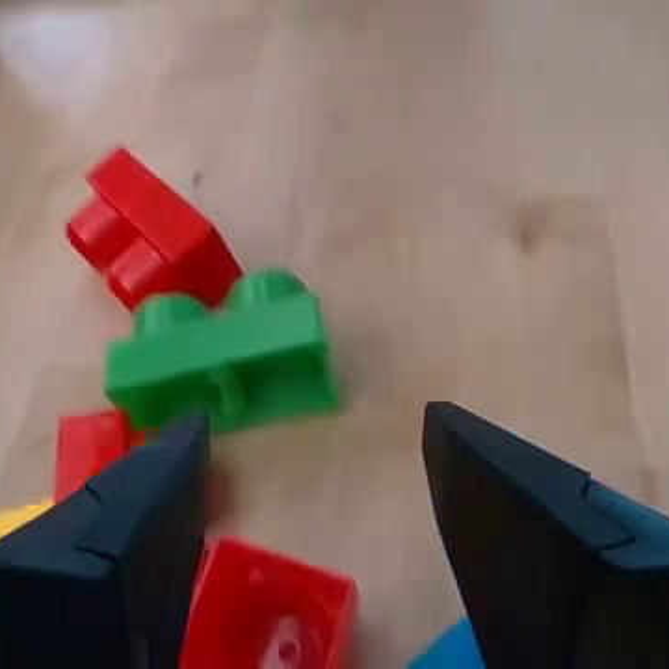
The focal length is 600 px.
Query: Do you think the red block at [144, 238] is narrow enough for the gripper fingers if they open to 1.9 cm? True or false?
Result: False
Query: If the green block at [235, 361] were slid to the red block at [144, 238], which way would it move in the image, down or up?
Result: up
